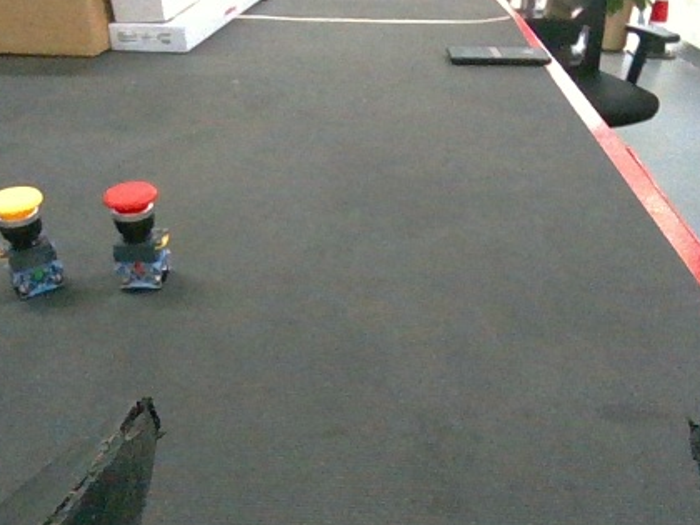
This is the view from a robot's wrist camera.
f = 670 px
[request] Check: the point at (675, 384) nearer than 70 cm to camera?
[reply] yes
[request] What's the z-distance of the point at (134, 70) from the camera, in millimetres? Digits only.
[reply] 1074
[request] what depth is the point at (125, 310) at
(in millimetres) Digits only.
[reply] 500
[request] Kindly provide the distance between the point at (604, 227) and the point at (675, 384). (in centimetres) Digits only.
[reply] 22.8
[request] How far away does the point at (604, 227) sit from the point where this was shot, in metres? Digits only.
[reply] 0.628
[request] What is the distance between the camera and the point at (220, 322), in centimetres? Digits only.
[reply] 48.8
